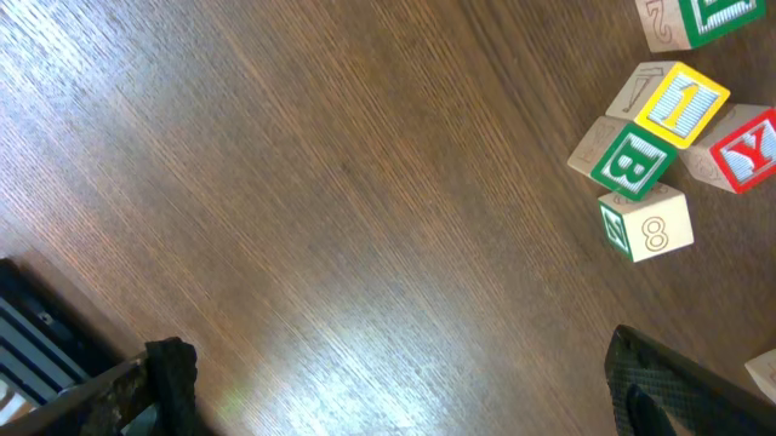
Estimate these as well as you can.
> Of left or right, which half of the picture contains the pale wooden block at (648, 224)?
right
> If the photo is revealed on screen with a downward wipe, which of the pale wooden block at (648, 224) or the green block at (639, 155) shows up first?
the green block
